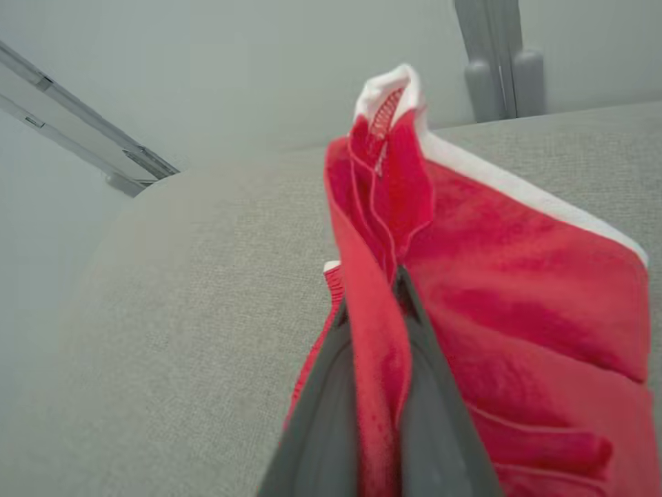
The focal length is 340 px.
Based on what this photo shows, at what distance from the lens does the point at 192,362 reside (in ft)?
0.98

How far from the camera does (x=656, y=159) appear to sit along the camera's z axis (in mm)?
206

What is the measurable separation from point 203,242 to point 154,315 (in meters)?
0.09

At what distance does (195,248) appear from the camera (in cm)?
39.5

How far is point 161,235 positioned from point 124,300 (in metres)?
0.09

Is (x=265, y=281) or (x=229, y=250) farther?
(x=229, y=250)

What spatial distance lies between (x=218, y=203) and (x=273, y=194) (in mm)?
87

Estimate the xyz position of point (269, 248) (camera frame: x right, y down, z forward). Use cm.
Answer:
(-5.8, 0.0, 33.2)

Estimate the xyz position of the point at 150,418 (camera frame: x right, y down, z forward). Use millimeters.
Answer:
(-148, 140, 292)

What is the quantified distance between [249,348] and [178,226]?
234mm

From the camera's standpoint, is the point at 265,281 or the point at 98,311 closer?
the point at 265,281

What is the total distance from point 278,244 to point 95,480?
9.78 inches

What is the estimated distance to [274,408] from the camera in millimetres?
237

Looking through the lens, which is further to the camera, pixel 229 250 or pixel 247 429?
pixel 229 250

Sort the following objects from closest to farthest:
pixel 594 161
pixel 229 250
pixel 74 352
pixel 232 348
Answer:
pixel 594 161 < pixel 232 348 < pixel 229 250 < pixel 74 352

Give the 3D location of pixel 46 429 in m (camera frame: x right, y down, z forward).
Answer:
(-0.294, 0.188, 0.368)

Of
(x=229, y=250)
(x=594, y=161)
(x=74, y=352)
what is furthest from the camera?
(x=74, y=352)

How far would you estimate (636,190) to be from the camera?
199 millimetres

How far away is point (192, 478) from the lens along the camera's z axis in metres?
0.24

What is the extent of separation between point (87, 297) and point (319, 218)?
352 mm

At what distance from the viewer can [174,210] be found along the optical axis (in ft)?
1.57

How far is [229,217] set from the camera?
1.309ft

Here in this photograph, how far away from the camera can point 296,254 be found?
12.15 inches
